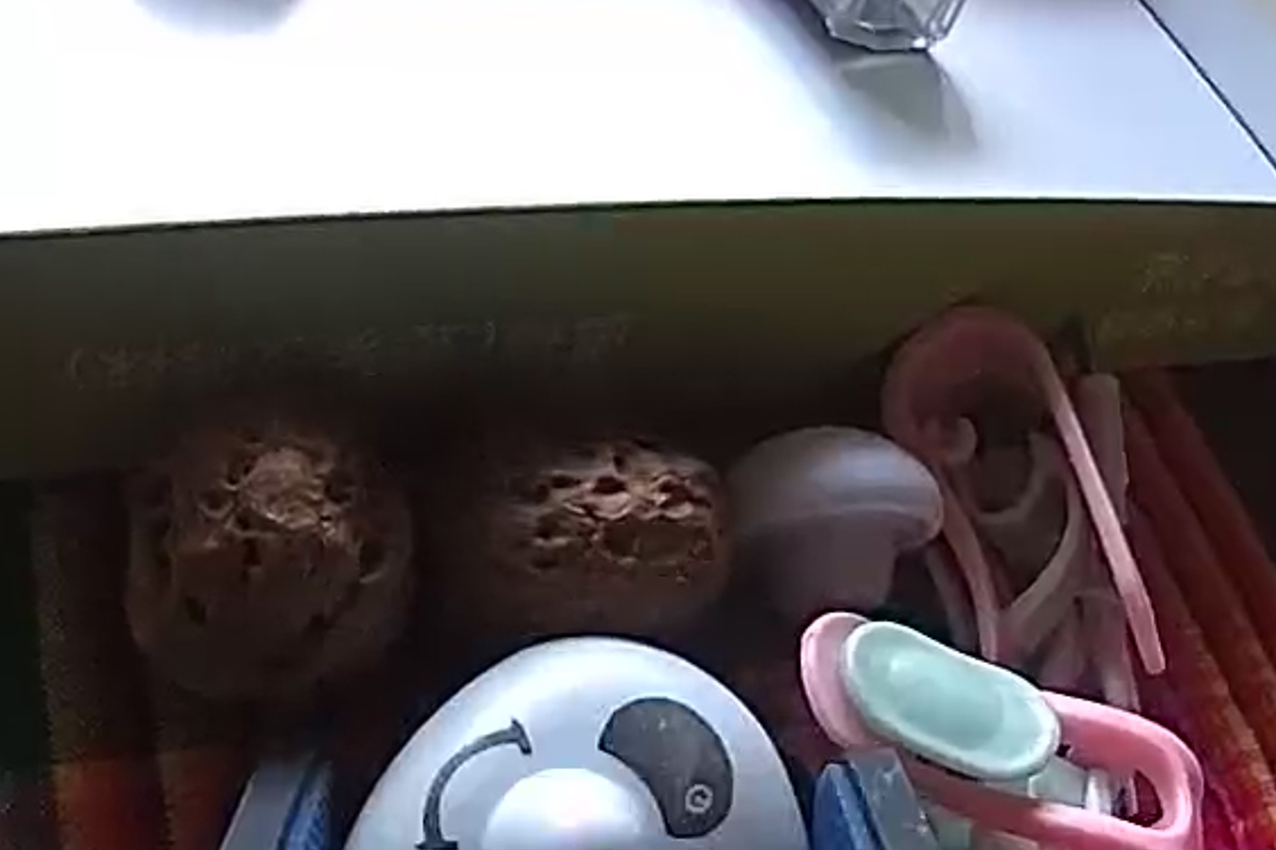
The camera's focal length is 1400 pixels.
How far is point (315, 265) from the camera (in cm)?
12.7
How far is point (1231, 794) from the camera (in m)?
0.154
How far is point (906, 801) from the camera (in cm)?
10.7
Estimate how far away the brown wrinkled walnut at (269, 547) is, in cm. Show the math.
Real size ≈ 2.6 cm
Edge pixels: (269, 410), (269, 697)
Apparent size = 697 - 410 = 287 px
Distance from the camera = focal length × real size / apparent size = 1400 × 2.6 / 287 = 12.7 cm
